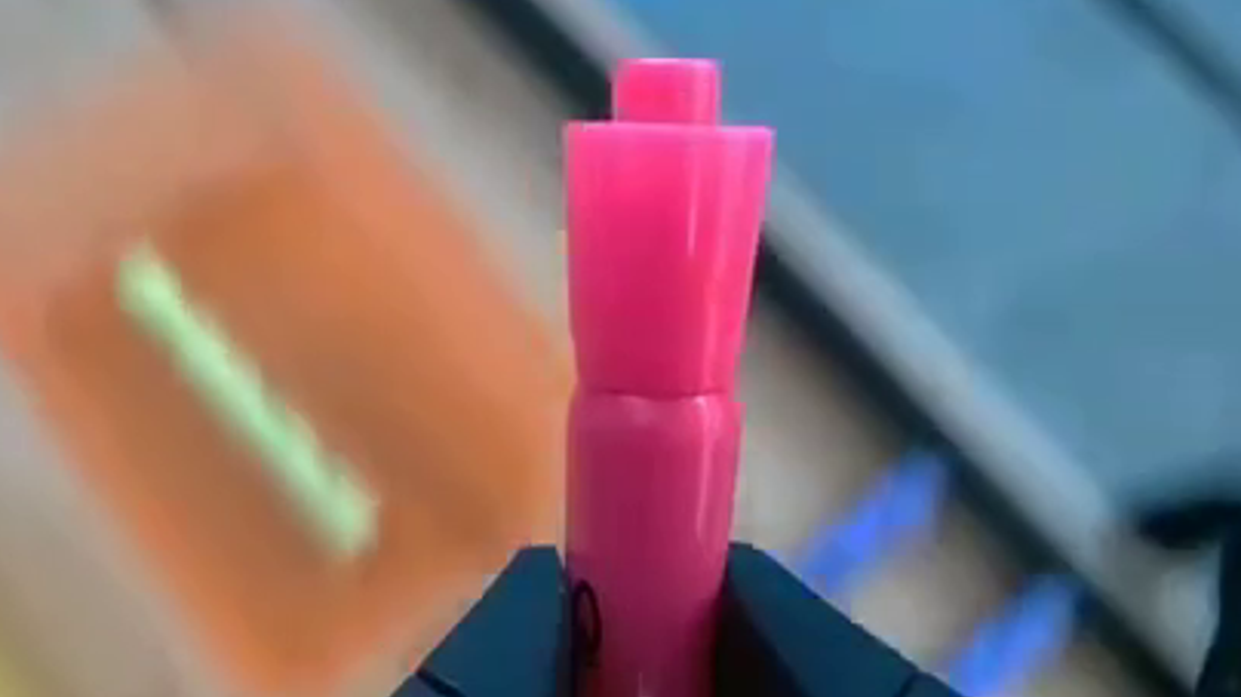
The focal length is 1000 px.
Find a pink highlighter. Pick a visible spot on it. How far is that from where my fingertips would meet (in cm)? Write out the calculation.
Where the fingertips would meet: pixel (642, 589), depth ≈ 10.9 cm
Pink highlighter: pixel (665, 170), depth ≈ 8.6 cm
Forward = object depth - fingertip depth = 8.6 - 10.9 = -2.3 cm
Right of the fingertips ≈ 0.0 cm
Down from the fingertips ≈ -4.0 cm
Straight-line distance = sqrt(forward^2 + right^2 + down^2) = sqrt((-2.3)^2 + 0.0^2 + (-4.0)^2) = 4.6 cm
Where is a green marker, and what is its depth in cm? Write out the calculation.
Pixel: (317, 480)
Edge pixels: (127, 259), (369, 545)
Apparent size = sqrt((369 - 127)^2 + (545 - 259)^2) = 375 px
Real size ≈ 13.1 cm
Depth = focal length * real size / apparent size = 1000 * 13.1 / 375 = 34.9 cm
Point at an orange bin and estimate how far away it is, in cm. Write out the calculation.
Pixel: (228, 164)
Edge pixels: (87, 477), (459, 216)
Apparent size = sqrt((459 - 87)^2 + (477 - 216)^2) = 454 px
Real size ≈ 15.5 cm
Depth = focal length * real size / apparent size = 1000 * 15.5 / 454 = 34.1 cm
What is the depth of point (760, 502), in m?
0.346
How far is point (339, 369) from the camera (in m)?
0.342
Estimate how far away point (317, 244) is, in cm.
35.5
